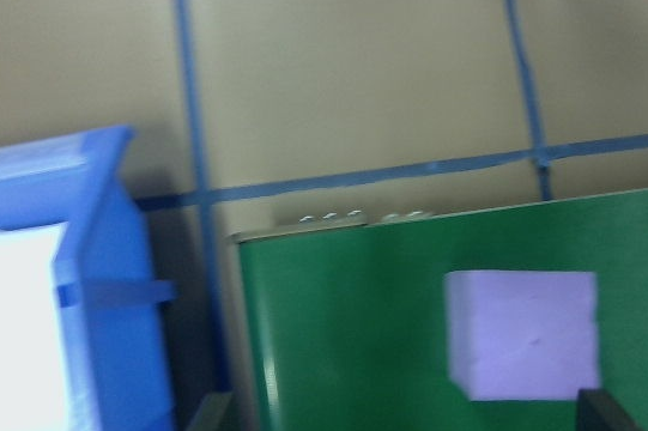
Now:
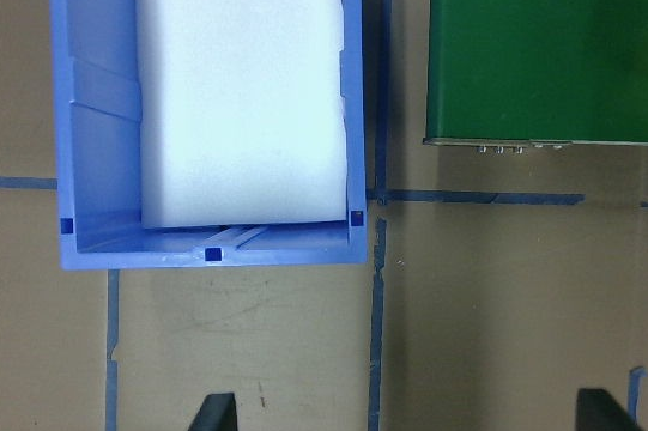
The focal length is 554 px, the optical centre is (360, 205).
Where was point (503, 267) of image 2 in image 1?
out of view
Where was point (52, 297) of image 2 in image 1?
out of view
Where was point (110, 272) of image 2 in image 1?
out of view
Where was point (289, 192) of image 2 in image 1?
out of view
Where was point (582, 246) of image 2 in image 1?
out of view
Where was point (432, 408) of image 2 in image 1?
out of view
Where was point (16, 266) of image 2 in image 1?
out of view
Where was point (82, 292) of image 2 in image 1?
out of view
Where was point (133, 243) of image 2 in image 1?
out of view
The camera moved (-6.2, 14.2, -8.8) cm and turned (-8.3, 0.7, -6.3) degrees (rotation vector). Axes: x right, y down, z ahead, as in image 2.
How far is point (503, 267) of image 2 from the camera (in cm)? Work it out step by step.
Match in image 1: out of view, so can't triangulate
Depth: about 50.2 cm
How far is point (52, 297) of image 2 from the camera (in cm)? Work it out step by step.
Match in image 1: out of view, so can't triangulate
Depth: about 50.5 cm
